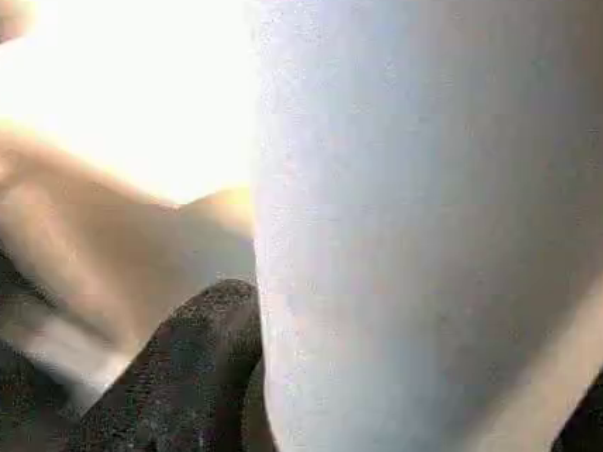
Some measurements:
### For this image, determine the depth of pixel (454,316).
~5.0 cm

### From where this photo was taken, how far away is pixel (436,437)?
~5.9 cm

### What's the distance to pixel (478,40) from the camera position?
~3.9 cm

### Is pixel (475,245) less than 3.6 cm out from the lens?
nope

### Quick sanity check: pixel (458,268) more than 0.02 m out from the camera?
yep

